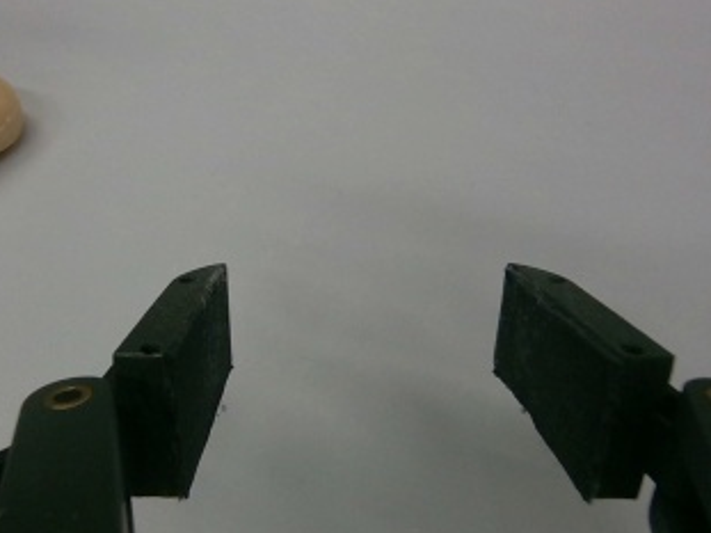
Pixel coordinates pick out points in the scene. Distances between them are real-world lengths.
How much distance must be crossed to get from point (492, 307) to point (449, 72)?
115 millimetres

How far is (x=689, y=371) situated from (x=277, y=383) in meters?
0.106

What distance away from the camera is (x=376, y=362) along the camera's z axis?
0.133 m

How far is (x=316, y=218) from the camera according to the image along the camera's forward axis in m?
0.163

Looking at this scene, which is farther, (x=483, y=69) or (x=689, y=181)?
(x=483, y=69)

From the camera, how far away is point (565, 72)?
0.210 m

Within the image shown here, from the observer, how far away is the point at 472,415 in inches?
4.92

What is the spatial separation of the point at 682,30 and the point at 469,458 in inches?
8.63

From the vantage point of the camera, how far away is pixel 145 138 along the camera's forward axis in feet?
0.613

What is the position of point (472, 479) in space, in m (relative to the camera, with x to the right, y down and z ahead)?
(0.027, 0.049, 0.116)

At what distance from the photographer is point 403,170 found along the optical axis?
17.6cm

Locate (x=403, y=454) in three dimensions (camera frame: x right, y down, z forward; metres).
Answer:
(0.011, 0.045, 0.119)

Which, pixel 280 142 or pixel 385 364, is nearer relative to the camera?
pixel 385 364

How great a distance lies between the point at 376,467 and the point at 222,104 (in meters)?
0.151

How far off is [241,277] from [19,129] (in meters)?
0.113

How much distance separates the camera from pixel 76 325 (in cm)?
13.8

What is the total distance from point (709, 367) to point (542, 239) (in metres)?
0.054

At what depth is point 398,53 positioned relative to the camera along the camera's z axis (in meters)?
0.219

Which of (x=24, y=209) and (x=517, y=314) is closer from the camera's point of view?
(x=517, y=314)

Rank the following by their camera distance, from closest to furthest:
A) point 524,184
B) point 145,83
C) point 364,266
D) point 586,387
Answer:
point 586,387 → point 364,266 → point 524,184 → point 145,83

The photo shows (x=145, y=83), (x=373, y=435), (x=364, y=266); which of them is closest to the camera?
(x=373, y=435)

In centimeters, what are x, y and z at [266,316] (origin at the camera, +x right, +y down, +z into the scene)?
(-2.6, 1.4, 14.1)

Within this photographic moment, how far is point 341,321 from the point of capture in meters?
0.140
